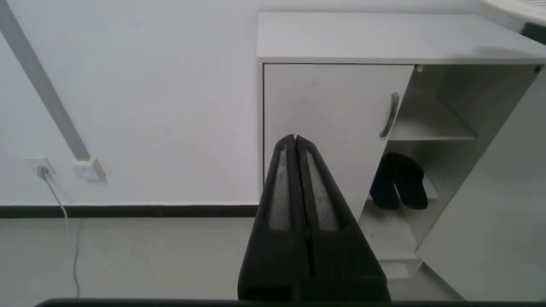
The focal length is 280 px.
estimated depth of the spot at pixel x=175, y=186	1067 mm.
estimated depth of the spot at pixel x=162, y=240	1105 mm.
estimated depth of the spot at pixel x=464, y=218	724 mm.
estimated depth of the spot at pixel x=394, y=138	631 mm.
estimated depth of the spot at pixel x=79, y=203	1120 mm.
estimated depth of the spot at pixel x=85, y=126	874 mm.
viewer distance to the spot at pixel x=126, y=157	965 mm.
